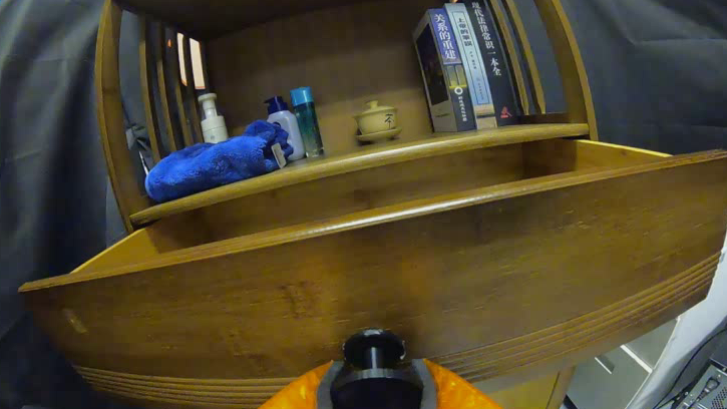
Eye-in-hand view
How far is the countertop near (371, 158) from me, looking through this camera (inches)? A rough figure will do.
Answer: Roughly 13 in.
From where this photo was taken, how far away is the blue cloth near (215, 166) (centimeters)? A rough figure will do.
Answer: Roughly 36 cm.
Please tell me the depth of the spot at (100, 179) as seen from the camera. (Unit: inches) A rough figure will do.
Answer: Roughly 34 in.
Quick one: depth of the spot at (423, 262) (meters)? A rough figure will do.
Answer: Roughly 0.14 m.
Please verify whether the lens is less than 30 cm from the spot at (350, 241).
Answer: Yes.
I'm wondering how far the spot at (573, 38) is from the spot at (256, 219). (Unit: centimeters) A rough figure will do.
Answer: Roughly 52 cm.
